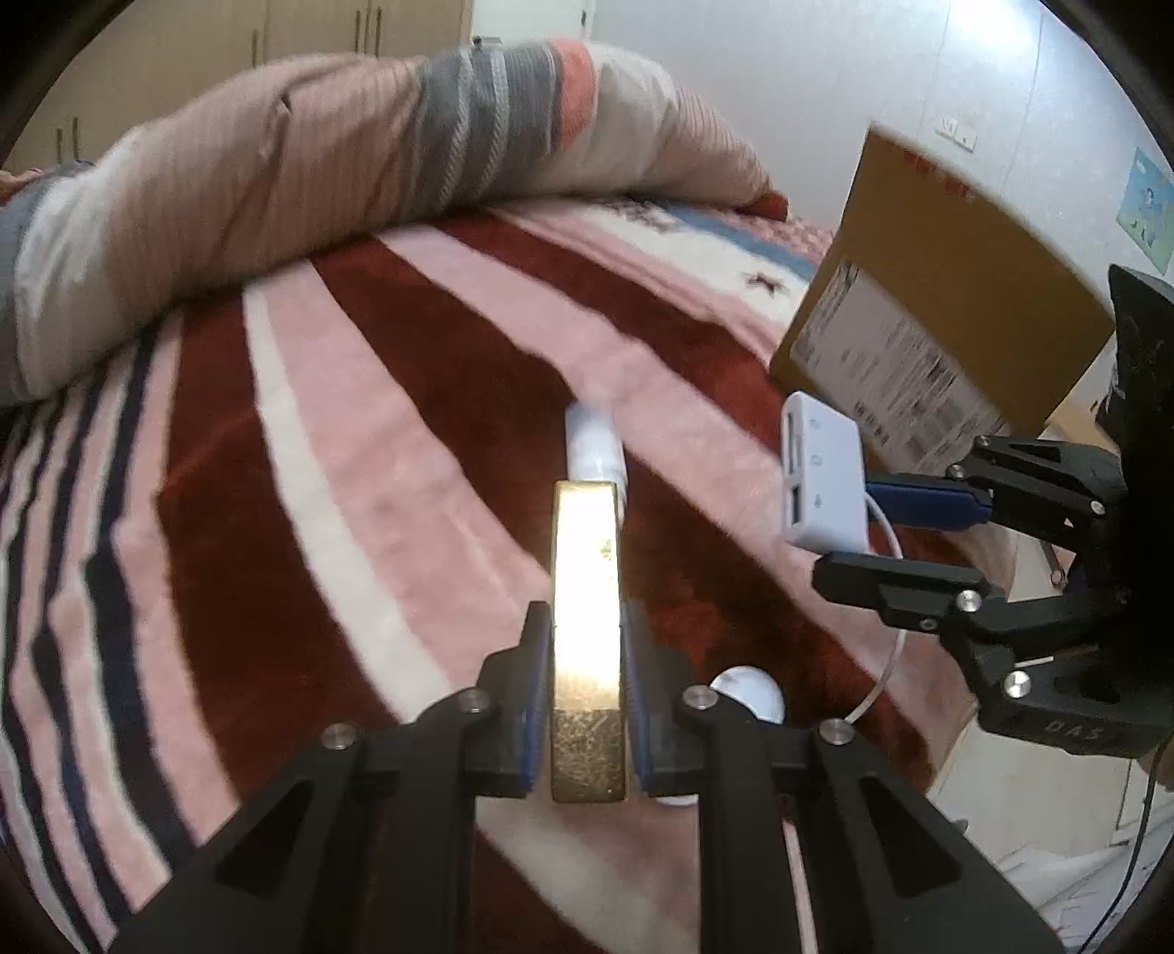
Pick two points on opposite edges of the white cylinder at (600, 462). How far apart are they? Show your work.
True size ≈ 2.3 cm
Opposite edges: (567, 464), (624, 461)
Size in the image = sqrt((624 - 567)^2 + (464 - 461)^2) = 57 px
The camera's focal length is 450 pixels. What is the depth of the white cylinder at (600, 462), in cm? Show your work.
Distance = focal length * true size / size in the image = 450 * 2.3 / 57 = 18.2 cm
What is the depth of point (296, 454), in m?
0.187
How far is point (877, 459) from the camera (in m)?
0.219
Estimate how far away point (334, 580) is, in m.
0.154
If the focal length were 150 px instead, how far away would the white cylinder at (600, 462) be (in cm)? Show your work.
Distance = focal length * true size / size in the image = 150 * 2.3 / 57 = 6.1 cm
